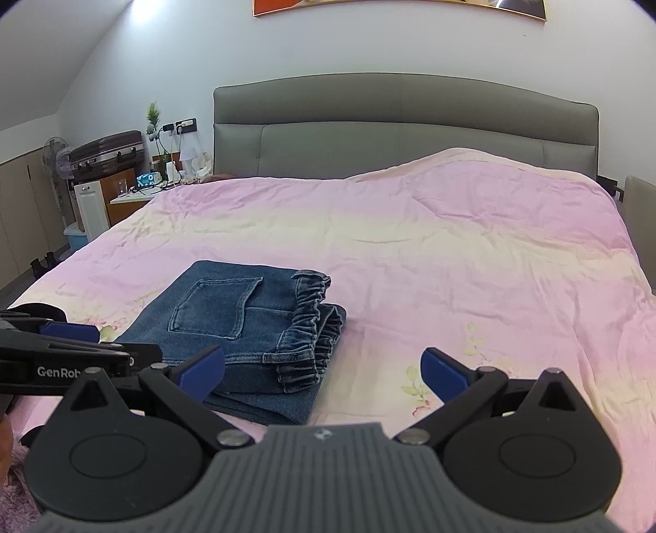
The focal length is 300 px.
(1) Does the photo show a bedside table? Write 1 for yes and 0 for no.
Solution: 1
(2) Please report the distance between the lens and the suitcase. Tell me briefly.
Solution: 148.1 centimetres or so.
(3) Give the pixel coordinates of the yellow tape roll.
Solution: No yellow tape roll in view, so I can't say.
